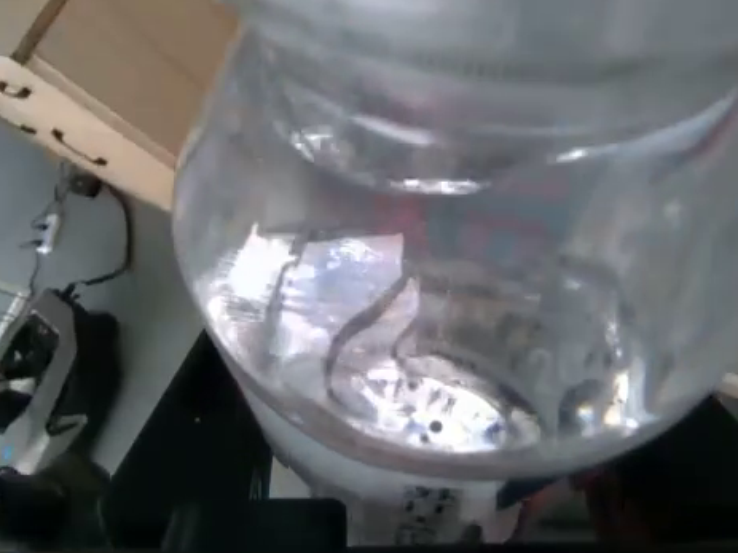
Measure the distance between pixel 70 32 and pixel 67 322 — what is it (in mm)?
1214

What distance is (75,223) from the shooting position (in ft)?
7.22

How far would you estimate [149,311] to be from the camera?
178.8 centimetres

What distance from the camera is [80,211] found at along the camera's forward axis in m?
2.22

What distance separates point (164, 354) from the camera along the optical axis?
1.69 m

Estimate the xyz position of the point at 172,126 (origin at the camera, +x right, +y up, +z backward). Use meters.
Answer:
(-0.319, 0.245, -0.834)

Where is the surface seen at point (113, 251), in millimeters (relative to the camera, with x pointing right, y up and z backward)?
(-998, 101, -2004)

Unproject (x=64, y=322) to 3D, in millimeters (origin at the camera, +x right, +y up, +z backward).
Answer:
(-984, -150, -1648)

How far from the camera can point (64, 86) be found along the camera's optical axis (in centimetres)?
69.3

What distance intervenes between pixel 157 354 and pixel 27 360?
46.1cm

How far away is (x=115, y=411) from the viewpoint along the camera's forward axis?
5.616ft

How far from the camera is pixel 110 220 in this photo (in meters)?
2.08

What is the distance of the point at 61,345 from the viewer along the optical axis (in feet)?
5.42

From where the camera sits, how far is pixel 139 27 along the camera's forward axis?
0.74 metres

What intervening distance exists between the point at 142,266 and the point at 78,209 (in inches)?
24.11
